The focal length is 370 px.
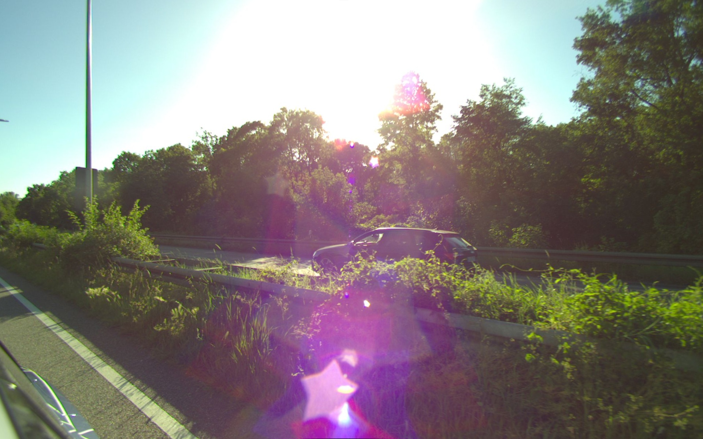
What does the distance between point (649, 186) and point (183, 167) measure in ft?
152

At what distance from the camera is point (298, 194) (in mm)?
24917

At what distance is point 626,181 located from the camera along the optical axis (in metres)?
18.0

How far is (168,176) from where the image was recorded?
50721mm

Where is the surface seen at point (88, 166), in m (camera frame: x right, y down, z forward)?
(-7.58, -1.48, 10.76)

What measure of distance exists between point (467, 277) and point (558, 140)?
2320 centimetres

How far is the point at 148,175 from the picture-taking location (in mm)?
41935

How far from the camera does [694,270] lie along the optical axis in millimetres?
9542

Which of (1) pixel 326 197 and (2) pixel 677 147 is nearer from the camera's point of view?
(2) pixel 677 147

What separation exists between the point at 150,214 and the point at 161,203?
176cm

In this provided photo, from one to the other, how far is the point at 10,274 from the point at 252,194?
15359 millimetres

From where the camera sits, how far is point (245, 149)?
5143cm

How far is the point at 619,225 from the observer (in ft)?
70.2

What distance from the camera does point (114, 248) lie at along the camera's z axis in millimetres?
8596

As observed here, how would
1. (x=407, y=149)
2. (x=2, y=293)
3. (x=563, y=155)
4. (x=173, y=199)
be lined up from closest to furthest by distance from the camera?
1. (x=2, y=293)
2. (x=563, y=155)
3. (x=407, y=149)
4. (x=173, y=199)

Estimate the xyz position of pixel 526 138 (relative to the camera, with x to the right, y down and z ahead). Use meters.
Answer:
(12.38, -5.33, 25.02)

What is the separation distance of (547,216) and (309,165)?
38604 millimetres

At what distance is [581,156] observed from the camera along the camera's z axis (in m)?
24.8

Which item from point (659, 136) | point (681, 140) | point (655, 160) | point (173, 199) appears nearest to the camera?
point (681, 140)

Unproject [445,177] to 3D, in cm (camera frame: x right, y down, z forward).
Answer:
(1188, -476, 4355)

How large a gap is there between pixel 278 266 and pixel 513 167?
72.7 ft

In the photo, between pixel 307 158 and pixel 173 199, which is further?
pixel 307 158

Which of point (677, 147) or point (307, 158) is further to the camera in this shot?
point (307, 158)
